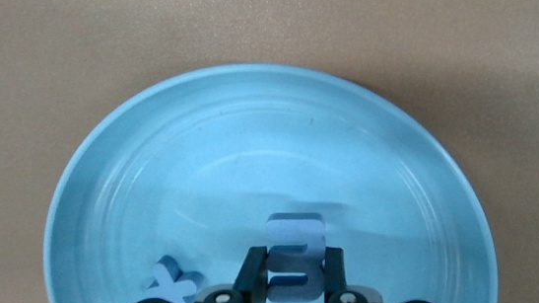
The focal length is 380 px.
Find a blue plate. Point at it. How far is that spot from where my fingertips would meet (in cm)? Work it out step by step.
Where the fingertips would meet: at (294, 284), depth ≈ 16.4 cm
Blue plate: at (182, 175), depth ≈ 18.1 cm
Forward = object depth - fingertip depth = 18.1 - 16.4 = 1.7 cm
Right of the fingertips ≈ -5.4 cm
Down from the fingertips ≈ -4.5 cm
Distance = sqrt(forward^2 + right^2 + down^2) = sqrt(1.7^2 + (-5.4)^2 + (-4.5)^2) = 7.2 cm
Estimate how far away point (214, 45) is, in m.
0.174
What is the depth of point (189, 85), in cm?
15.3
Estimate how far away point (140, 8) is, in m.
0.173
